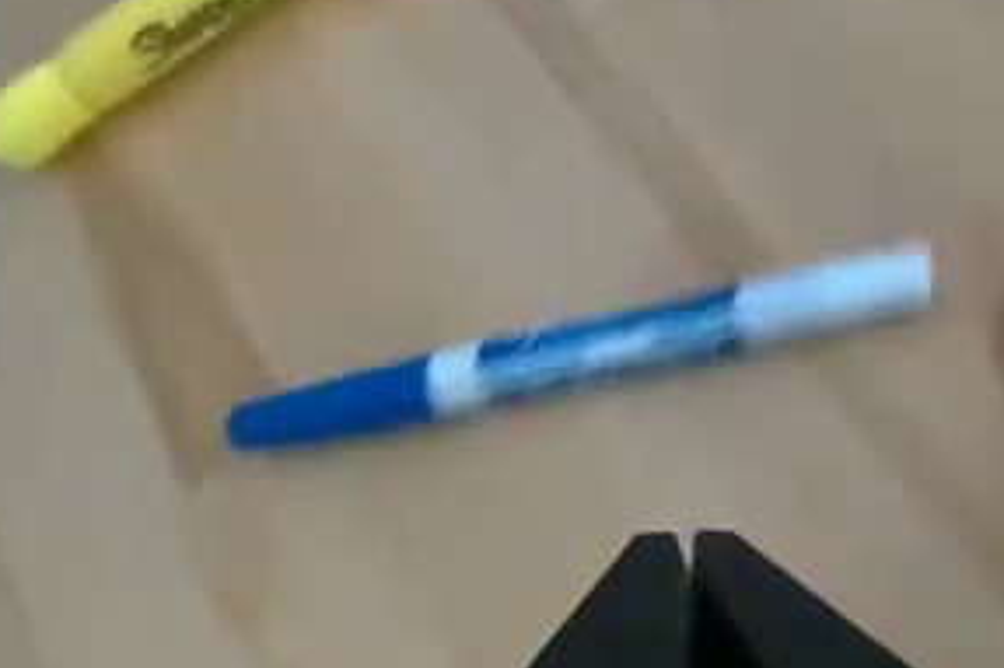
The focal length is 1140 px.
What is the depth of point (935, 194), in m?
0.19
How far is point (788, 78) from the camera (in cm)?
20.2
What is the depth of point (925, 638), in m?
0.18
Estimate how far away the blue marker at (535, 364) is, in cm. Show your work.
True size ≈ 13.7 cm
Edges: (227, 436), (932, 272)
Apparent size = √((932 - 227)² + (436 - 272)²) = 724 px
Distance from the camera = focal length · true size / apparent size = 1140 · 13.7 / 724 = 21.6 cm
